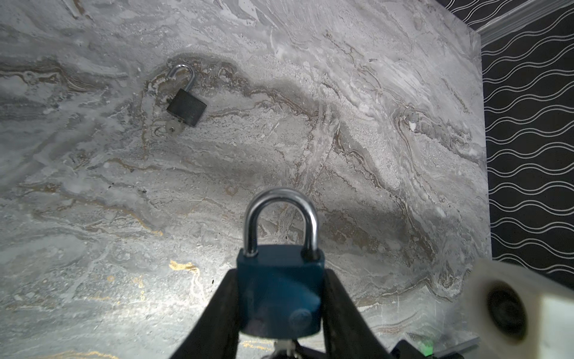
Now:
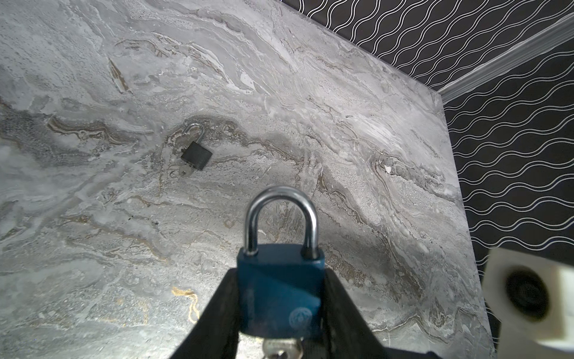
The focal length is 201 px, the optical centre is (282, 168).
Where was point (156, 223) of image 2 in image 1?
[144, 192]
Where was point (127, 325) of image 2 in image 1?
[122, 303]
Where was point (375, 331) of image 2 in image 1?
[385, 295]
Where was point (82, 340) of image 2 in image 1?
[72, 320]
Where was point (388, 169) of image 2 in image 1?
[413, 126]
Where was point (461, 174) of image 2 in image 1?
[488, 132]
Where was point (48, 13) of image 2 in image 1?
out of view
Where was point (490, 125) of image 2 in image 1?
[535, 74]
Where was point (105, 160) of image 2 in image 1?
[67, 113]
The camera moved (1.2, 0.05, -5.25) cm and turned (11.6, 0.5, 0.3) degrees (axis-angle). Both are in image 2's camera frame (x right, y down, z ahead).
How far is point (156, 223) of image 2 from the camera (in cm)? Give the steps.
In image 1: (144, 192)
Lens distortion: small
With the camera's turn undone = (144, 192) rotated by (-11.6, -0.5, -0.3) degrees = (135, 236)
Parallax in x = 135 - 156 = -21 px
Pixels from centre = 135 - 282 = -147 px
Depth = (focal length × move right - pixels from centre × move ahead) / parallax = (201 × 1.2 - (-147) × (-5.25)) / (-21) = (241.2 - 771.75) / (-21) = -530.55 / (-21) = 25.3 cm
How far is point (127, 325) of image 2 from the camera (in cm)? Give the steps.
In image 1: (122, 303)
Lens distortion: small, but non-square pixels can throw off triangulation
Depth ≈ 21.7 cm
